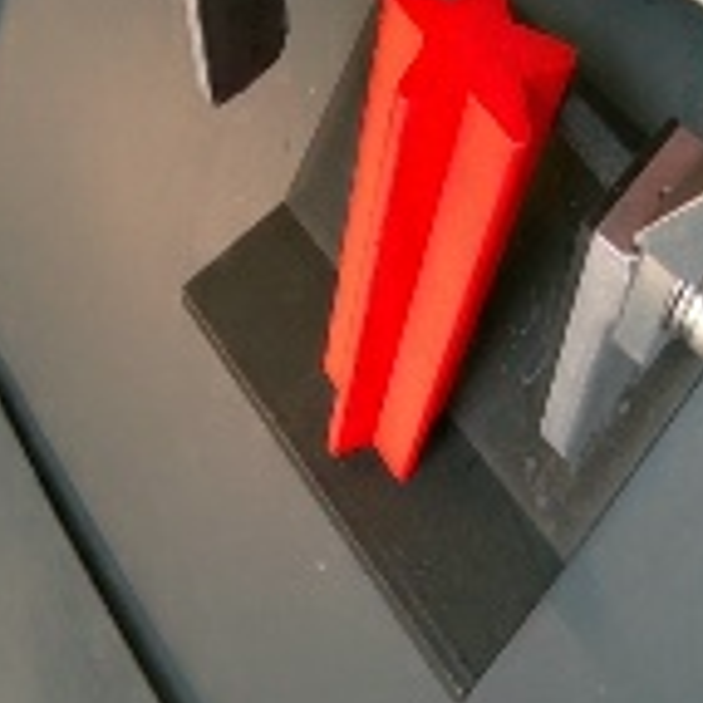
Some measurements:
Tell me which of the point at (562,656) and the point at (415,41) is more distant from the lens. Answer: The point at (562,656).
Measure how far the point at (194,695) and the point at (415,41) are from each other. Answer: 226 mm.
Identify the one closer to the camera: the point at (395,356) or the point at (361,36). Answer: The point at (395,356).
Which is closest to the camera between the point at (208,56) and the point at (194,695)? Answer: The point at (208,56).
Depth of the point at (680,90) from the viewer? Answer: 187 mm.
